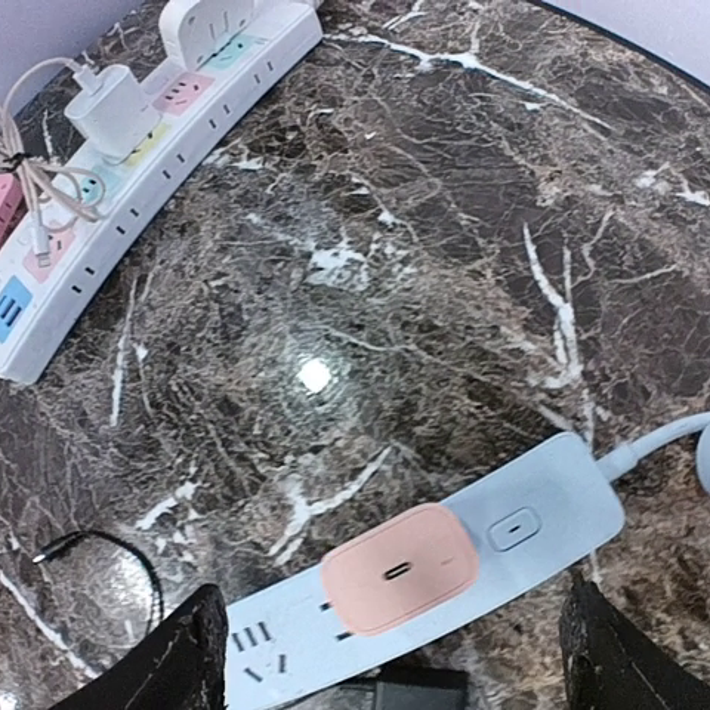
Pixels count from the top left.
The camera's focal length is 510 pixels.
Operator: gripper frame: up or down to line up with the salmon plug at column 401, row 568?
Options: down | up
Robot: down
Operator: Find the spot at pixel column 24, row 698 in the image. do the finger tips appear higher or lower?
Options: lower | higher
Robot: higher
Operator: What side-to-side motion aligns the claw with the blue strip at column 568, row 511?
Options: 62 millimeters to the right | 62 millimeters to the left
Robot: 62 millimeters to the right
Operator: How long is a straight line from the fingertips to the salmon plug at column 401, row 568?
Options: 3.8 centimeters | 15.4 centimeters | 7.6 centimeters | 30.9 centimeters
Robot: 3.8 centimeters
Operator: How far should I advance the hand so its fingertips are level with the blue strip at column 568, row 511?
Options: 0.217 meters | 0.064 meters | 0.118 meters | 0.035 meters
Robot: 0.064 meters
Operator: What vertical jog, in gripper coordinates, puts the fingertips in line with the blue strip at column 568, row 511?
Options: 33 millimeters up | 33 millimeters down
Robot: 33 millimeters down
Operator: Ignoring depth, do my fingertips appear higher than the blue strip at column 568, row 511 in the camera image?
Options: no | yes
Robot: no
